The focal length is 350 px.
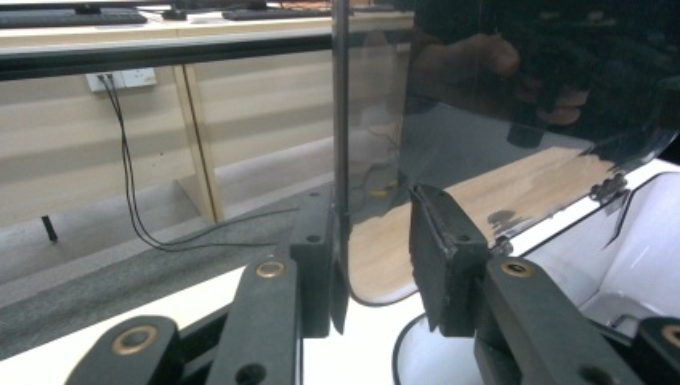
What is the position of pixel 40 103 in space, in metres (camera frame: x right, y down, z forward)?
(-0.800, -0.239, 0.921)

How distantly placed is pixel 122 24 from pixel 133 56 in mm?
538

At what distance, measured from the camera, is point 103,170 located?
3.527 feet

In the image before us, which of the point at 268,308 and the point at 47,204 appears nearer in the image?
the point at 268,308

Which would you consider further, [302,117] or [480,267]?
[302,117]

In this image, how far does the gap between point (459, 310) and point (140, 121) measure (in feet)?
4.00

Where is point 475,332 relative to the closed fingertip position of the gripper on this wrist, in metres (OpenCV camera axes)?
(0.020, 0.023, -0.038)

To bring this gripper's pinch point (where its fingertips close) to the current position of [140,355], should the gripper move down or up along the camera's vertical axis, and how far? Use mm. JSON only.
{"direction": "down", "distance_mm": 17}

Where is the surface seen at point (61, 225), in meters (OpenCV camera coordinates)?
(-1.117, 0.130, 1.383)

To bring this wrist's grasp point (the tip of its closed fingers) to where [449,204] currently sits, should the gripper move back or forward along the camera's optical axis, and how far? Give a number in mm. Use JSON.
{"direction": "back", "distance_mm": 21}

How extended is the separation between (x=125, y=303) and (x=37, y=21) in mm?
883

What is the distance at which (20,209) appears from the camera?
1.00 metres

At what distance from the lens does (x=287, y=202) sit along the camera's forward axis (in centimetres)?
157.7

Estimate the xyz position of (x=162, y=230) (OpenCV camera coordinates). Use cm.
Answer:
(-70.8, 14.8, 138.0)

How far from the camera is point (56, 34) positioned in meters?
0.87

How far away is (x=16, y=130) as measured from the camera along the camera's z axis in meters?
0.92

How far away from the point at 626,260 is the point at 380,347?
17.9 centimetres

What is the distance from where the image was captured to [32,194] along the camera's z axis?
1.00 meters

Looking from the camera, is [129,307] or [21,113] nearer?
[21,113]

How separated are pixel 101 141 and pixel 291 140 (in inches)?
26.47

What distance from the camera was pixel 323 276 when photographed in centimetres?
7.7

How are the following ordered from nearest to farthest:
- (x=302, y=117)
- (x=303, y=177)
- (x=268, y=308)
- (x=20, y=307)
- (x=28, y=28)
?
(x=268, y=308) < (x=28, y=28) < (x=20, y=307) < (x=302, y=117) < (x=303, y=177)

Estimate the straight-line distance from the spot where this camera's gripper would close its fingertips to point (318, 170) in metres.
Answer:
1.73

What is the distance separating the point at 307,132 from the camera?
1.50m

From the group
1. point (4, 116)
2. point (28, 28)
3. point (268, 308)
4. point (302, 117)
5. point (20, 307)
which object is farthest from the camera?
point (302, 117)

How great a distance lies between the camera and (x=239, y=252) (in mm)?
1290

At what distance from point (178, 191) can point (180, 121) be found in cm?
54.0
